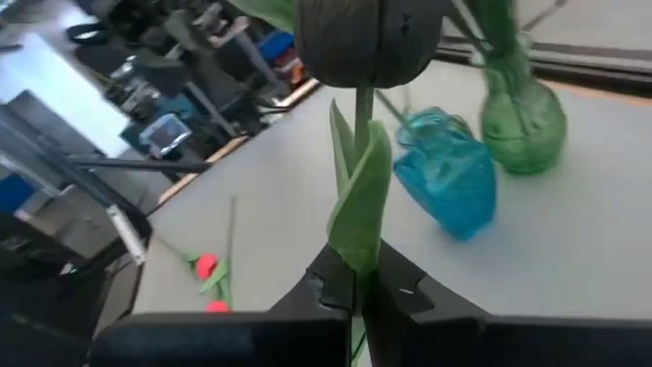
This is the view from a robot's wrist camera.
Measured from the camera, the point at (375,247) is 8.6 centimeters away.
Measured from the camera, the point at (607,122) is 33.8 centimeters away.
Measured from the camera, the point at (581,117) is 36.0 centimeters away.
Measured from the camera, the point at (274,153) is 72.3 centimeters away.
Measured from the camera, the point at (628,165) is 29.7 centimeters away.
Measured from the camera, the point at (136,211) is 77.2 centimeters away.
